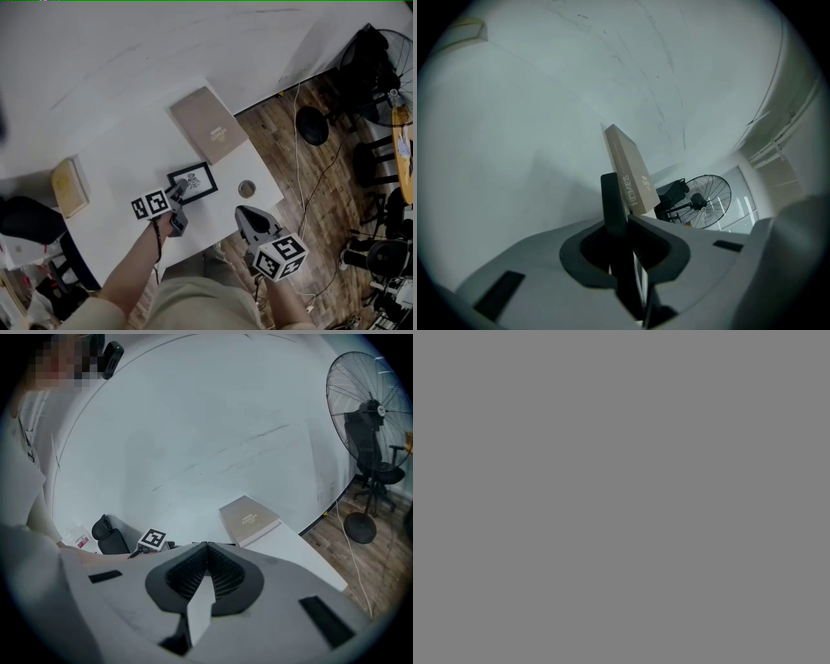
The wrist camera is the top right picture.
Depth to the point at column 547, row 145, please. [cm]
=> 12.8 cm
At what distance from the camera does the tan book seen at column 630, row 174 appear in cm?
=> 24.0 cm
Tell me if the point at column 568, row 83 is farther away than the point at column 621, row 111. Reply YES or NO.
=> NO
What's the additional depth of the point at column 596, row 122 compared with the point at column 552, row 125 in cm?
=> 14.9 cm
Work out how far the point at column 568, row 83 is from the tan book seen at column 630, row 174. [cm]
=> 32.2 cm
